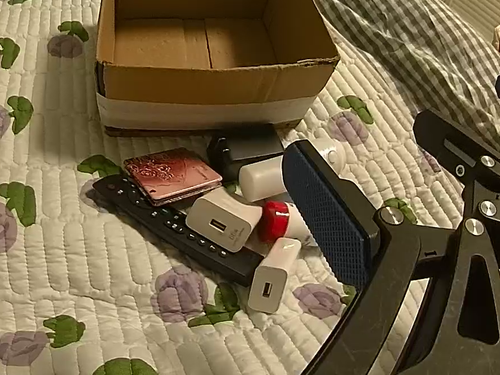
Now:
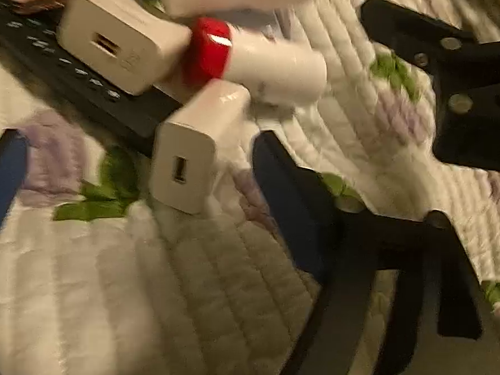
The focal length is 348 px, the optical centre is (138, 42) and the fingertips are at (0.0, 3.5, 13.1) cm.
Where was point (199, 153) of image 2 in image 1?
[278, 280]
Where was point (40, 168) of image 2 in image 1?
[177, 299]
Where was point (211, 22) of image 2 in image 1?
[276, 204]
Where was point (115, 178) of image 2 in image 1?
[224, 300]
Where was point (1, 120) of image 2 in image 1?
[151, 273]
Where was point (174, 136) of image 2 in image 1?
[264, 272]
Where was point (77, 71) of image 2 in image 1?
[200, 241]
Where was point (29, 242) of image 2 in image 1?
[181, 339]
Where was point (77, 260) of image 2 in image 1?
[213, 343]
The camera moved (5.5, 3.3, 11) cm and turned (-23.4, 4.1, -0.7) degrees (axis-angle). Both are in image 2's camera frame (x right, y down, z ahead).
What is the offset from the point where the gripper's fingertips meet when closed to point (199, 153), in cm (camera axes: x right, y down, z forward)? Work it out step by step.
Match in image 1: (278, 280)
Lens distortion: too large to triangulate
Depth ≈ 12.6 cm
Right of the camera ≈ 2.3 cm
Down from the camera ≈ 4.2 cm
Offset = (right, down, depth) − fingertips = (2.3, 4.2, 12.6) − (0.0, 3.5, 13.1) = (2.3, 0.7, -0.5) cm
Between the fingers? maybe
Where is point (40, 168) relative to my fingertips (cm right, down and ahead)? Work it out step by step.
Match in image 1: (177, 299)
Lens distortion: too large to triangulate
Depth ≈ 14.5 cm
Right of the camera ≈ -4.4 cm
Down from the camera ≈ 5.7 cm
Offset = (right, down, depth) − fingertips = (-4.4, 5.7, 14.5) − (0.0, 3.5, 13.1) = (-4.4, 2.2, 1.4) cm
Between the fingers? no
